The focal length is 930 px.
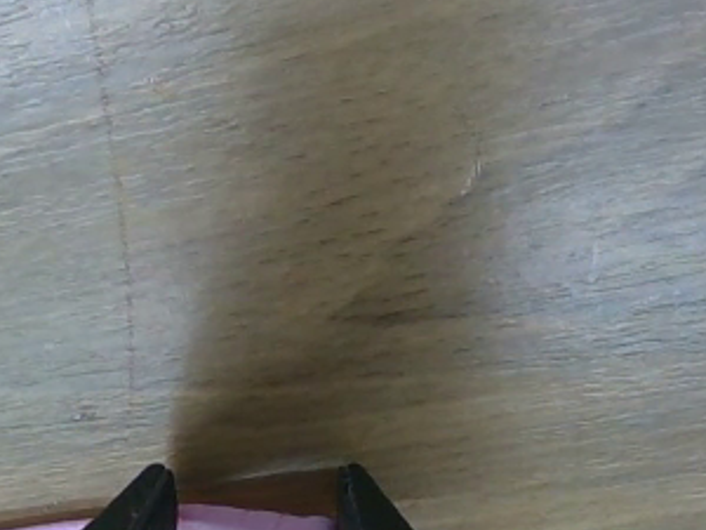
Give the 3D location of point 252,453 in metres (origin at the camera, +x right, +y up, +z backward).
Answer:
(-0.016, -0.031, -0.148)

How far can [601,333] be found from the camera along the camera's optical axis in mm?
138

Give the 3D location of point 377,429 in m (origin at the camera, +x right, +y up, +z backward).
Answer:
(0.004, -0.026, -0.146)

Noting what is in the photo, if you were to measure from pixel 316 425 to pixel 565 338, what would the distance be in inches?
1.60

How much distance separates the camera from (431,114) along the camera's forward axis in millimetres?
127

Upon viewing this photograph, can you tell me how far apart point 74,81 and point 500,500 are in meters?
0.092

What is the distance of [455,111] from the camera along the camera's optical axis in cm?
12.6

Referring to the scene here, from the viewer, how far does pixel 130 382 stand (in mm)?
144

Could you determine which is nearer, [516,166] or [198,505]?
[516,166]

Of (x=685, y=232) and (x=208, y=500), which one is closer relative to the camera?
(x=685, y=232)

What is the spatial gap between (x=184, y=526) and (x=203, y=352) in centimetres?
3.4

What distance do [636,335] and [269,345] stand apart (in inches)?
2.14

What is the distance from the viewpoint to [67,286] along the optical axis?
0.139 meters

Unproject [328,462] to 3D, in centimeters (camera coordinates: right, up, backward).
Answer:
(-0.4, -3.2, -14.9)

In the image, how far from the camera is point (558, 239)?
132mm

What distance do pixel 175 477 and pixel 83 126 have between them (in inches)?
2.34

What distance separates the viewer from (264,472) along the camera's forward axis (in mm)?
150

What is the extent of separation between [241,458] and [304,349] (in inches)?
0.91

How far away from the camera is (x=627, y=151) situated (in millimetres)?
127

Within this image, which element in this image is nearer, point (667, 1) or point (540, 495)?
point (667, 1)

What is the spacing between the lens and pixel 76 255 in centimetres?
13.7
